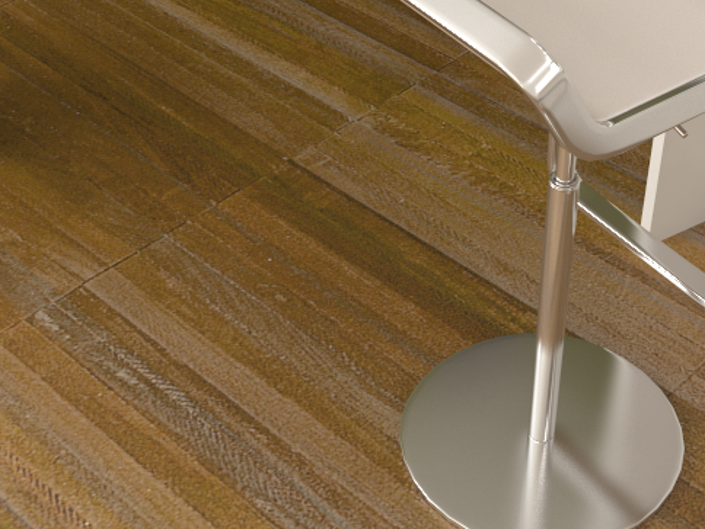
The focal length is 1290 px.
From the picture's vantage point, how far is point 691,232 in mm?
2242

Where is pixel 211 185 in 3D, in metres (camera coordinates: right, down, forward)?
(-0.26, -0.14, 2.39)

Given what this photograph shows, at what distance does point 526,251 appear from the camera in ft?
7.29

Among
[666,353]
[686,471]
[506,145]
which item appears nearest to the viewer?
[686,471]

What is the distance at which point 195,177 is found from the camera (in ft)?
7.91

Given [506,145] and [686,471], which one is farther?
[506,145]

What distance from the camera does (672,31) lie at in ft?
4.45

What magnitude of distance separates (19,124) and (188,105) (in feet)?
1.06

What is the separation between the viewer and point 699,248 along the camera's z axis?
7.24 ft

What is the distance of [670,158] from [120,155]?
103 cm

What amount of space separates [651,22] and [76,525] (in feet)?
3.43

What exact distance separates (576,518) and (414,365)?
0.38 meters

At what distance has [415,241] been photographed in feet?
7.39

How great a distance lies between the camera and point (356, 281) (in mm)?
2182

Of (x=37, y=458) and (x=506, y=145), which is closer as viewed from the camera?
(x=37, y=458)

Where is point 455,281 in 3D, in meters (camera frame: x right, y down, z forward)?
(0.17, 0.03, 2.17)

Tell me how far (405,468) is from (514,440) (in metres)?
0.17

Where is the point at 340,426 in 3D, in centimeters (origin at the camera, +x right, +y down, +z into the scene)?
(-2, 24, 194)

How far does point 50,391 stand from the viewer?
6.64 feet

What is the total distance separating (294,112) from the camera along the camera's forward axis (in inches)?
100

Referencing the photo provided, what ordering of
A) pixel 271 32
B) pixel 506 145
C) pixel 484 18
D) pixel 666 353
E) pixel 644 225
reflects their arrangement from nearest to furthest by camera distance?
pixel 484 18 < pixel 666 353 < pixel 644 225 < pixel 506 145 < pixel 271 32

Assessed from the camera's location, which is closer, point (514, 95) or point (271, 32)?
point (514, 95)

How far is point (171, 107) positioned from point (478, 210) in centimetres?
67
